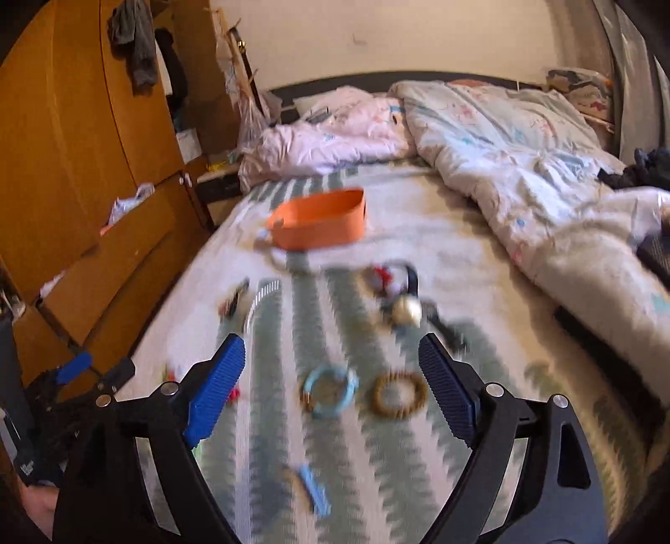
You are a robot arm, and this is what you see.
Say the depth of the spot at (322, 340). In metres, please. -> 0.332 m
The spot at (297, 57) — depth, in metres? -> 1.276 m
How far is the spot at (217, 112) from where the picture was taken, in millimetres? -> 1445 mm
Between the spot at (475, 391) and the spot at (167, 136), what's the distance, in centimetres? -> 173.9 cm
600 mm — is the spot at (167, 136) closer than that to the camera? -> No
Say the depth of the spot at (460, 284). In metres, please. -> 0.356 m
